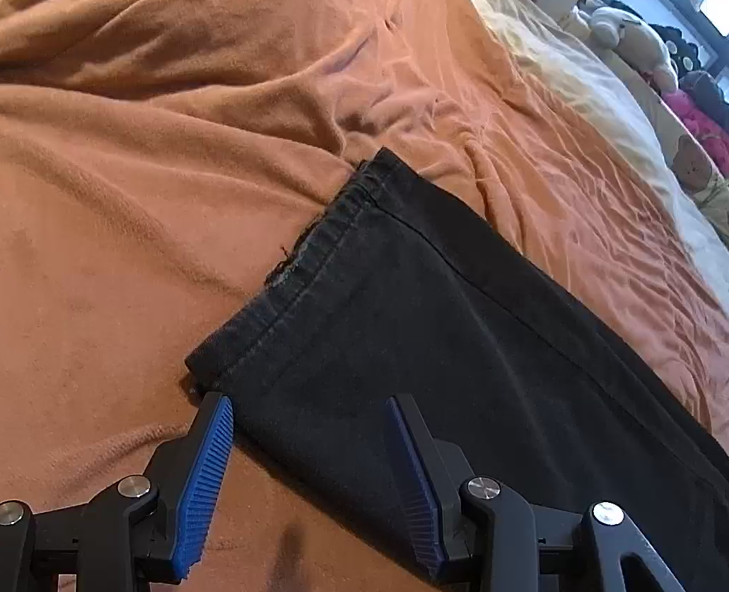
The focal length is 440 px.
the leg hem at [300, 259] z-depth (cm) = 24
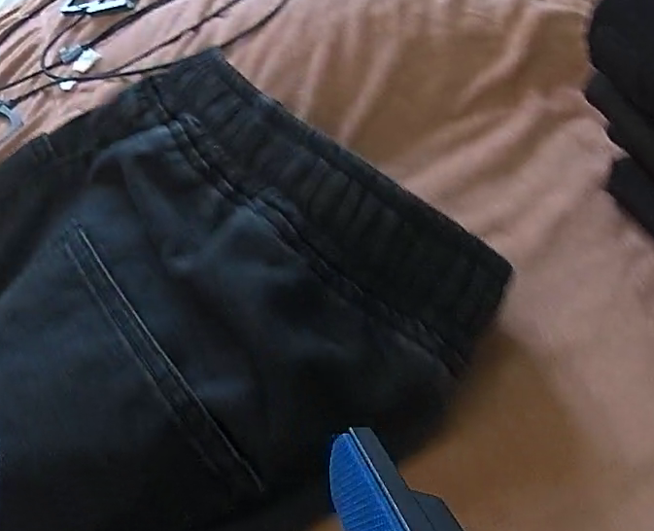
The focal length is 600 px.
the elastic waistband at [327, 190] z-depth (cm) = 23
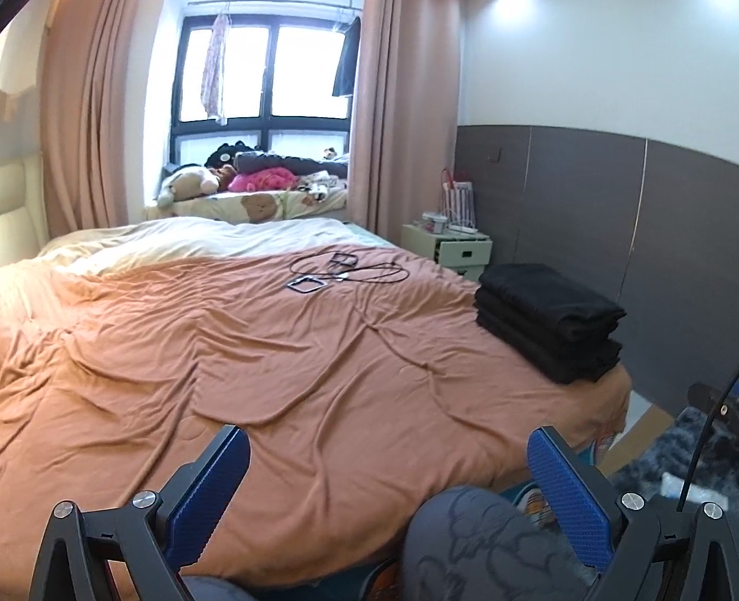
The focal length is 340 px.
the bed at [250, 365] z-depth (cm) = 56
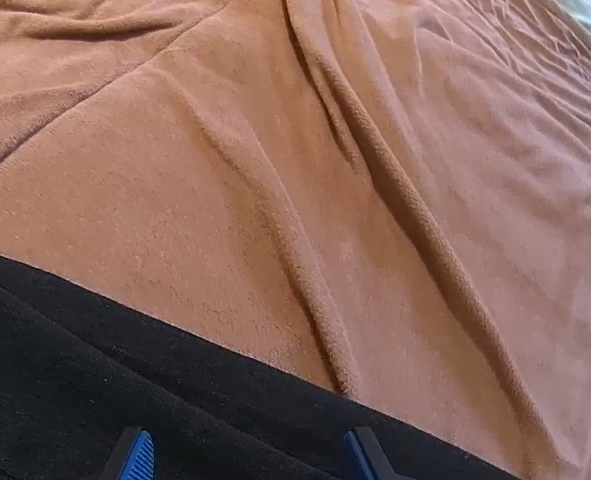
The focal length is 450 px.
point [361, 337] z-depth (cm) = 18
